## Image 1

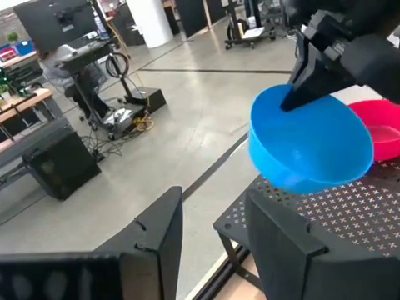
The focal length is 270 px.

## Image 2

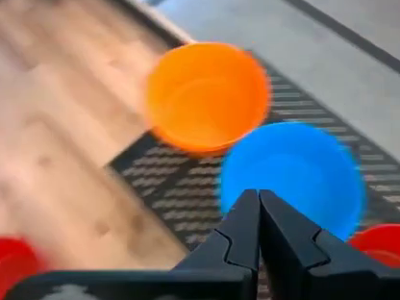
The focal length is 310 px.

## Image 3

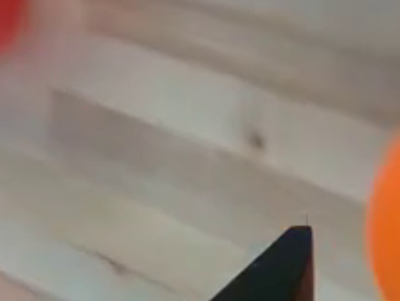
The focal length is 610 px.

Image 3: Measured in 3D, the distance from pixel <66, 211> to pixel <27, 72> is 0.07 m.
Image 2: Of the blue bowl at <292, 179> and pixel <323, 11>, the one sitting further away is pixel <323, 11>.
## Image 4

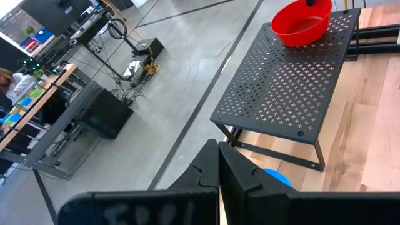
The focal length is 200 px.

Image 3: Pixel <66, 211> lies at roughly 0.30 m from the camera.
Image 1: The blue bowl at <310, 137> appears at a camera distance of 0.30 m.
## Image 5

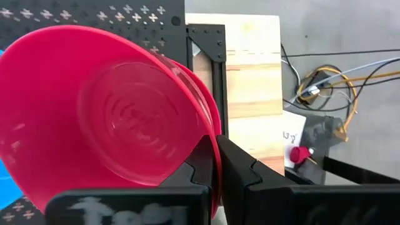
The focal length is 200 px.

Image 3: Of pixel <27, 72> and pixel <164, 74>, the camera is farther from pixel <27, 72>.
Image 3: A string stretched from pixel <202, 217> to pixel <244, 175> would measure 0.03 m.
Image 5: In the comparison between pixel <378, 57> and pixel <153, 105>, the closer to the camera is pixel <153, 105>.
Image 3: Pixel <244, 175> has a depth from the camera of 0.23 m.
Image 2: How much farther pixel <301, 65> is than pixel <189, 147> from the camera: 1.26 m.
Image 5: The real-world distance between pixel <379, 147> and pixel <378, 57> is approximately 0.65 m.
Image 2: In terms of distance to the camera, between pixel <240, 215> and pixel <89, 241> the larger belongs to pixel <89, 241>.
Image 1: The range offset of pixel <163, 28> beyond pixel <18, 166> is 2.88 m.
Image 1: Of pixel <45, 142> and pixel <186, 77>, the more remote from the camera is pixel <186, 77>.
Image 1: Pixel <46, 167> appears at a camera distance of 2.21 m.
